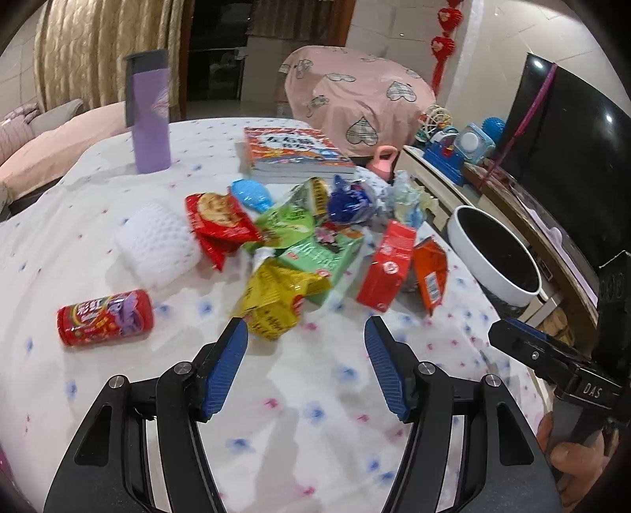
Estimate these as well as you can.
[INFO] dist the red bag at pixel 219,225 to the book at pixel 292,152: 213 mm
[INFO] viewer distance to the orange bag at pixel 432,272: 214 mm
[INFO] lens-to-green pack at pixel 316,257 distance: 211 mm
